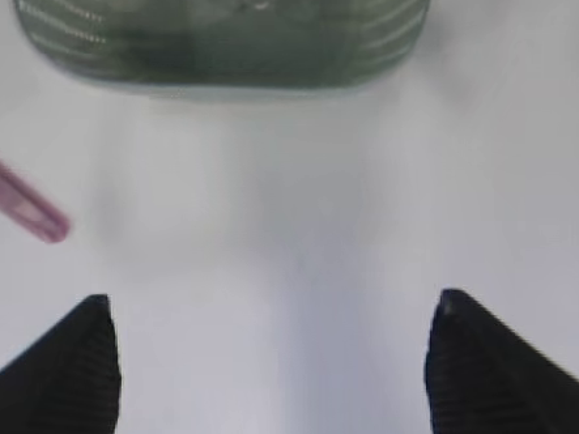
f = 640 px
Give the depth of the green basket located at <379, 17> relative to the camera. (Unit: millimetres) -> 277 mm
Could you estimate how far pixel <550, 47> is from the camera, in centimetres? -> 31.2 cm
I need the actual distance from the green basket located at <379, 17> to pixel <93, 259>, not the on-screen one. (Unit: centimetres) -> 17.5 cm
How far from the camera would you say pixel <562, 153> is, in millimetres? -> 313 mm
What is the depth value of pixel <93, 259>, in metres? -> 0.309 m
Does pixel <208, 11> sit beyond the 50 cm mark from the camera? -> no
